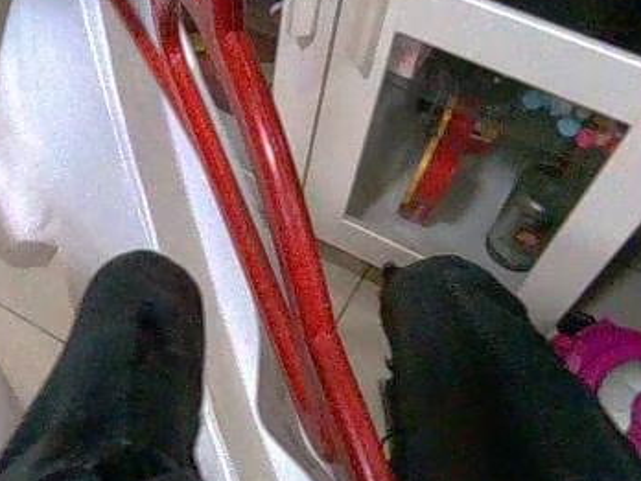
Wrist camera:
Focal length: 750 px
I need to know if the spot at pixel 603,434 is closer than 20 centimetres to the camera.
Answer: Yes
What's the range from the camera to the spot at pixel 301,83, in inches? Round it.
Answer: 34 inches
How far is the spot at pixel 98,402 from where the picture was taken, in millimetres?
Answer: 67 millimetres
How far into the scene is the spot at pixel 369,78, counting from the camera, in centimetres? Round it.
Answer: 81 centimetres
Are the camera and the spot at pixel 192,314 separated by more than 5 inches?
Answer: No
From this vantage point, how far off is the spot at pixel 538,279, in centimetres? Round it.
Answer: 89 centimetres
